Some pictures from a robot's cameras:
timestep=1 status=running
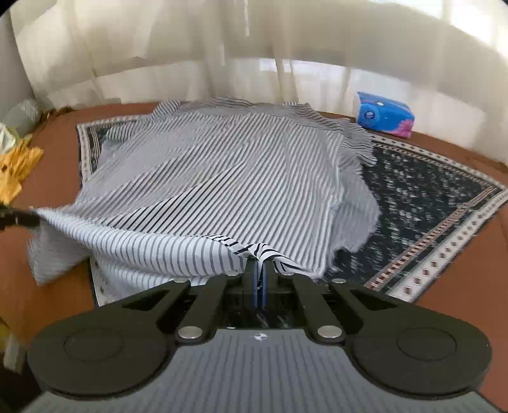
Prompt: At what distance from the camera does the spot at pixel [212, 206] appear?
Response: 29.4 centimeters

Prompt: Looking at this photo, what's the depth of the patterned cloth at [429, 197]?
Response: 31.2 centimeters

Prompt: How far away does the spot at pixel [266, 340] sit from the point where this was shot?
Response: 5.4 centimeters

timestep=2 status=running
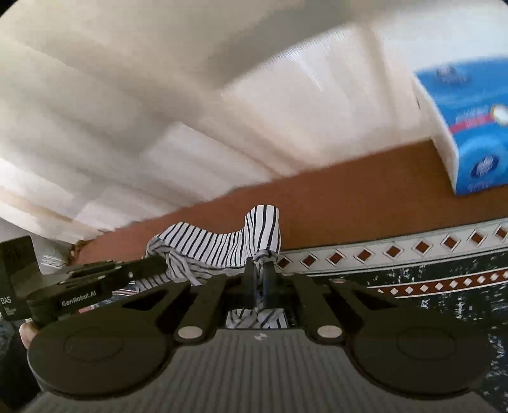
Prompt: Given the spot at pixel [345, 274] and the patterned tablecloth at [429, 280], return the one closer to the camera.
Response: the patterned tablecloth at [429, 280]

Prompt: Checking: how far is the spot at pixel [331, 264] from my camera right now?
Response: 17.2 centimeters

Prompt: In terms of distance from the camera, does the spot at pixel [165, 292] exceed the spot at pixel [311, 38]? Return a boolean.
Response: false

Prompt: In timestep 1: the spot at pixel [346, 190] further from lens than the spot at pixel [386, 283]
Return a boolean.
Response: true

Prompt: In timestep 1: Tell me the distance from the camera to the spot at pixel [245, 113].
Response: 47.7 centimeters

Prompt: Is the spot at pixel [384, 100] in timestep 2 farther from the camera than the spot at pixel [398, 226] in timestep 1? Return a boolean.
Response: false

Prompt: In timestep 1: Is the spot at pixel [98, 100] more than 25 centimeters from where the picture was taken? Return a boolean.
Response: true

